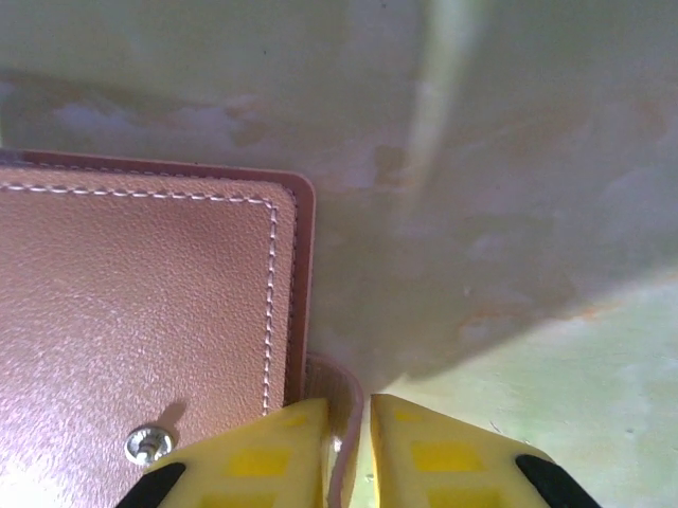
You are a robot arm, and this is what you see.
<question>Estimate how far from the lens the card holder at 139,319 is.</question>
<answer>3.2 inches</answer>
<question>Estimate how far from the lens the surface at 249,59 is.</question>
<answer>3.0 inches</answer>
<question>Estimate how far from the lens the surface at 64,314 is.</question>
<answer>3.2 inches</answer>
